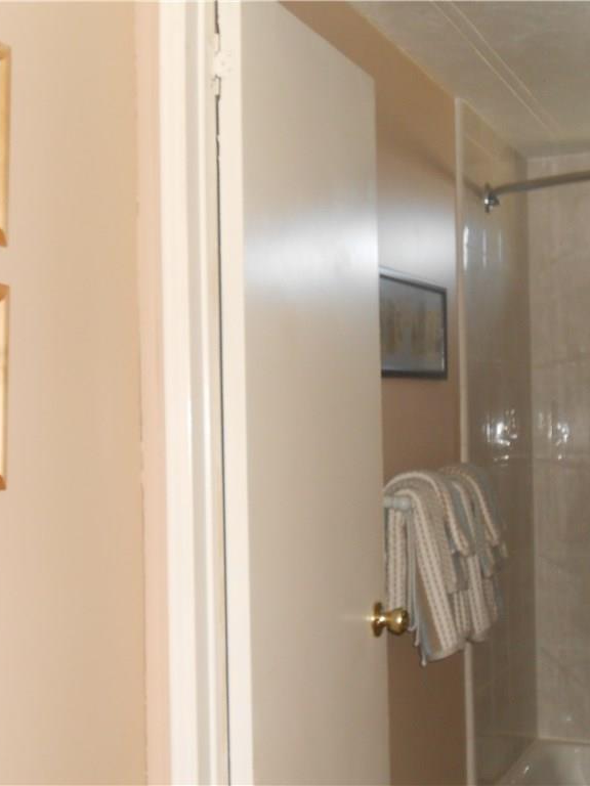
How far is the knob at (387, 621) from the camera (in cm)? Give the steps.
Edge pixels: (369, 619), (410, 619)
Real size: about 7.7 cm
Size in the image = 410 - 369 = 41 px
Focal length: about 1150 px
Distance = focal length * real size / size in the image = 1150 * 7.7 / 41 = 216.0 cm
